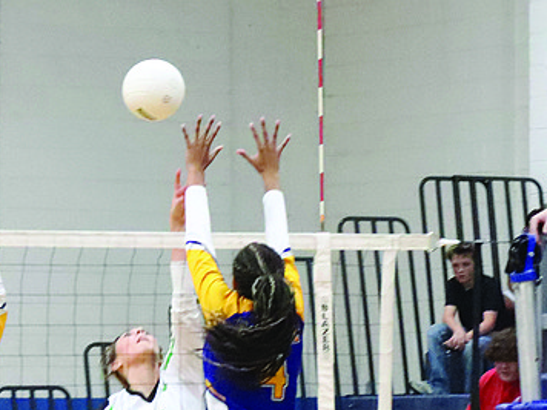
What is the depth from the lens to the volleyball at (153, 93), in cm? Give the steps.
Edges: (121, 89), (186, 89)
Actual size across the line of sight ≈ 29.9 cm
Apparent size = 186 - 121 = 65 px
Focal length ≈ 2930 px
Distance = focal length * actual size / apparent size = 2930 * 29.9 / 65 = 1347.8 cm
